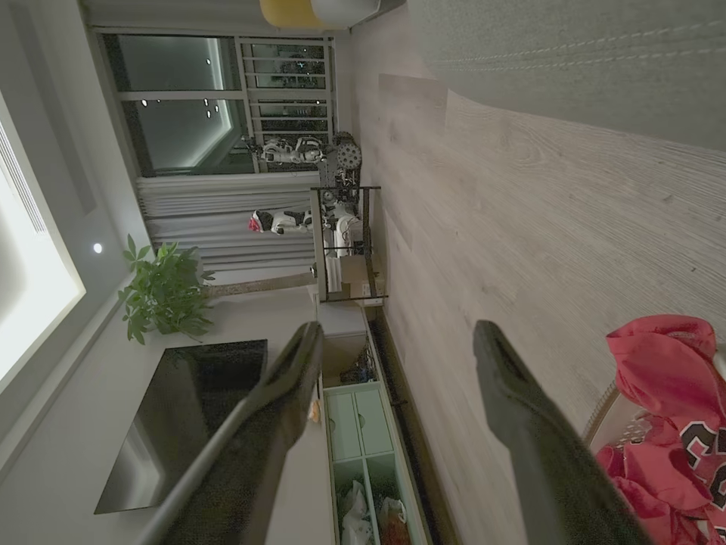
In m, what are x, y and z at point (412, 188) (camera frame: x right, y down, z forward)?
(0.233, -0.387, 1.740)

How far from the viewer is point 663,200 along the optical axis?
46.8cm

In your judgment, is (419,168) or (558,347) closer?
(558,347)

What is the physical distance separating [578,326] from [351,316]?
196.7 cm

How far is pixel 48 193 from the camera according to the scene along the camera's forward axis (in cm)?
333.0

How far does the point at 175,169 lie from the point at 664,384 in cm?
448.4

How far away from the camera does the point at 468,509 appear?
1404 millimetres

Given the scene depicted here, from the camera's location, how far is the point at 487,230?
1.008 m

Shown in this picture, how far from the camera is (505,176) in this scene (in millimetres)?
883

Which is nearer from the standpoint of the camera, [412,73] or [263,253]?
[412,73]

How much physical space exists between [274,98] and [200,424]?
291.9 cm

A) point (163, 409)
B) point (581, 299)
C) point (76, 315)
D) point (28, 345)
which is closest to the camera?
point (581, 299)

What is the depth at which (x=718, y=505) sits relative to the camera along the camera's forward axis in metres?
0.331

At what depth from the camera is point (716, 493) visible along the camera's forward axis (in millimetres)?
335

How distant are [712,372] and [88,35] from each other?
14.369 ft

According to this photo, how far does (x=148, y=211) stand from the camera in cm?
390.0

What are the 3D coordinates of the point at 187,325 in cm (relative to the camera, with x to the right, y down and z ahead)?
(-140.0, 43.2, 316.6)

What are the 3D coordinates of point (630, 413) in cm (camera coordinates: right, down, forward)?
(31.7, 16.8, 42.0)

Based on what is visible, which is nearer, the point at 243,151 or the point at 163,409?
the point at 163,409

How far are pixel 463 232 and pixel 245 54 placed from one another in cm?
327.2

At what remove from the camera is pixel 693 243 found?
1.422 ft

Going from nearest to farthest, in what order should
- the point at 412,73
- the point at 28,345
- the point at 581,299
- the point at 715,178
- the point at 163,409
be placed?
the point at 715,178 < the point at 581,299 < the point at 412,73 < the point at 163,409 < the point at 28,345

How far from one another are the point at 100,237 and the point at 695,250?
4.574 metres
